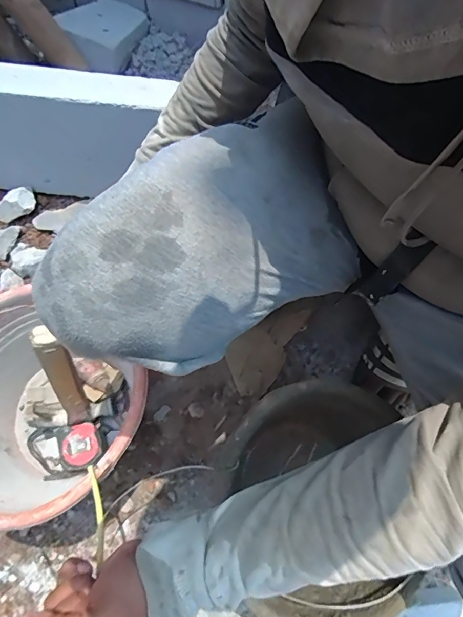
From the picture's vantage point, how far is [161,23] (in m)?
1.008

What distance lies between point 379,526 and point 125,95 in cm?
63.9

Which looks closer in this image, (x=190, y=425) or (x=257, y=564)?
(x=257, y=564)

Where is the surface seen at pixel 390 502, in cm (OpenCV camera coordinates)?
(10.3, 12.7, 26.5)

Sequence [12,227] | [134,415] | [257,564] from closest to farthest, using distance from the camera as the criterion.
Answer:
1. [257,564]
2. [134,415]
3. [12,227]

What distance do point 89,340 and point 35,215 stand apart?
56.2cm

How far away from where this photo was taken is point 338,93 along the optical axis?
10.63 inches

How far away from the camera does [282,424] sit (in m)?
0.679

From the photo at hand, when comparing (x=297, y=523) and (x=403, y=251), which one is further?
(x=403, y=251)

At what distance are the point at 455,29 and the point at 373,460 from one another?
0.847 feet

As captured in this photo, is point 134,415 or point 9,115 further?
point 9,115

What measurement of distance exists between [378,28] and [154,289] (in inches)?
8.12

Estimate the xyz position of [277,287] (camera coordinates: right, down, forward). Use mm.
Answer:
(43, -20, 373)

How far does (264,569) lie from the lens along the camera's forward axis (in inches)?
11.04

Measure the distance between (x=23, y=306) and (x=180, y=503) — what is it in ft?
1.303

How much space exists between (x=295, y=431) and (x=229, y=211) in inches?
18.42

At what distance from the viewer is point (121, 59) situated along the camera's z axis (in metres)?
0.933

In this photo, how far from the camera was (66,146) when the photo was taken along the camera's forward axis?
2.207ft

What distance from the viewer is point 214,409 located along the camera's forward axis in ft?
2.314

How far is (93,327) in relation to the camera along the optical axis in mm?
288

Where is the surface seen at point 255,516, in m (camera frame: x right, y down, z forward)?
(0.018, 0.154, 0.299)

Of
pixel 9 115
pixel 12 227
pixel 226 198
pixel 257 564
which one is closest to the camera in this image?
pixel 257 564

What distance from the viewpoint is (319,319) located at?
0.734m
